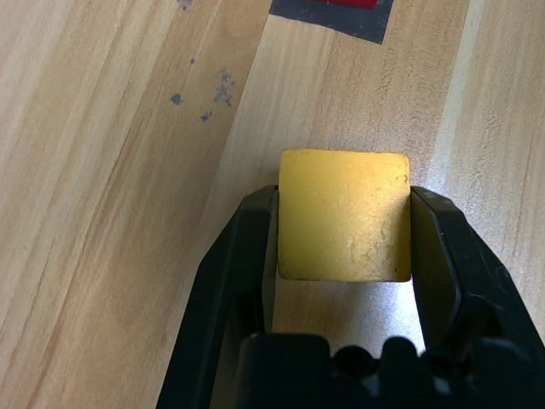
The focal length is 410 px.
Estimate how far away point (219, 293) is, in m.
0.079
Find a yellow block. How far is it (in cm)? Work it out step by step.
Location: (344, 200)
Edges: (344, 151), (344, 280)
Span in the image = 280 - 151 = 129 px
Physical span: about 3.7 cm
Distance from the camera = focal length * physical span / span in the image = 410 * 3.7 / 129 = 11.8 cm
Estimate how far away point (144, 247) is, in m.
0.153
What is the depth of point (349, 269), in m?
0.114
